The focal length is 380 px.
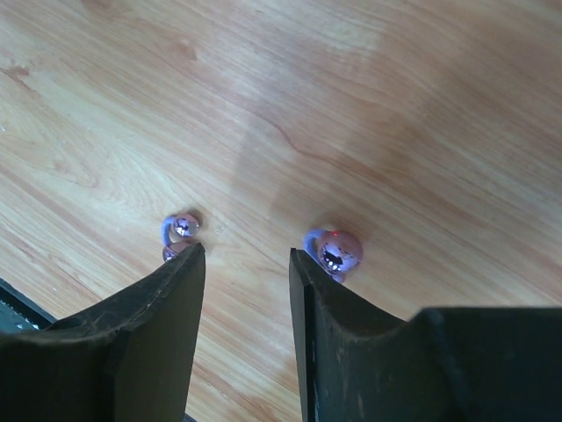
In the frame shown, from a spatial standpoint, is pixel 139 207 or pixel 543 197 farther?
pixel 139 207

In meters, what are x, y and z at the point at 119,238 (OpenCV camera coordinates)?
(-0.098, 0.017, 0.224)

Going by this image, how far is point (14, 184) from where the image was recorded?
0.788 feet

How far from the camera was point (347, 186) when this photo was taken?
153mm

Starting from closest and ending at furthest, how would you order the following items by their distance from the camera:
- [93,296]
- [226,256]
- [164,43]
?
[164,43] → [226,256] → [93,296]

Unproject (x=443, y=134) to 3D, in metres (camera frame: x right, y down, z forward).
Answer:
(0.055, -0.026, 0.131)

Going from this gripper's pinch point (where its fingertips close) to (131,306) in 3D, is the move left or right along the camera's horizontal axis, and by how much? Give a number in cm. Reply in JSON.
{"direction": "left", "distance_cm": 2.0}

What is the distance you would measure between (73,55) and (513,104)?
184 millimetres

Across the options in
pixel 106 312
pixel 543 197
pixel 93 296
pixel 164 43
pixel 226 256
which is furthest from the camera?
pixel 93 296

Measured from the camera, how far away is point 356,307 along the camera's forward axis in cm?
8.5

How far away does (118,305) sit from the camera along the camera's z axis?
0.280ft

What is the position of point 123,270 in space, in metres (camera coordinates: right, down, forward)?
(-0.102, 0.038, 0.238)

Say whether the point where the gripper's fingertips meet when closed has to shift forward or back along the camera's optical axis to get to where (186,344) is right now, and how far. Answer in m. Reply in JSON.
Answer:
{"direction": "back", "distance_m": 0.035}

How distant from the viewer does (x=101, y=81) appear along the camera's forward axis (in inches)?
6.86

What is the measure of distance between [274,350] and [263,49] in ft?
0.528

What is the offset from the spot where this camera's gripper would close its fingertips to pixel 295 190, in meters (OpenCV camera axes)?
(0.020, -0.026, 0.014)

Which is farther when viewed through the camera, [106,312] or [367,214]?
[367,214]

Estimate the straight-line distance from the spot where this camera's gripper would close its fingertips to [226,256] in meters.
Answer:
0.050

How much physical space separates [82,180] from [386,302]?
0.586 feet

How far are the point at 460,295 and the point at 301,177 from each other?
0.081 metres

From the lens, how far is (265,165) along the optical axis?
16.3 cm

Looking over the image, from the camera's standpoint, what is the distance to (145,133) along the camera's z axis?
0.588ft

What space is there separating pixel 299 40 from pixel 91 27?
9.8 cm

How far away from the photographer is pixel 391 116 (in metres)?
0.135

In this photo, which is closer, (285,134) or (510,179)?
(510,179)

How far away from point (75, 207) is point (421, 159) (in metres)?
0.200

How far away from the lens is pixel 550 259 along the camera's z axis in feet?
0.452
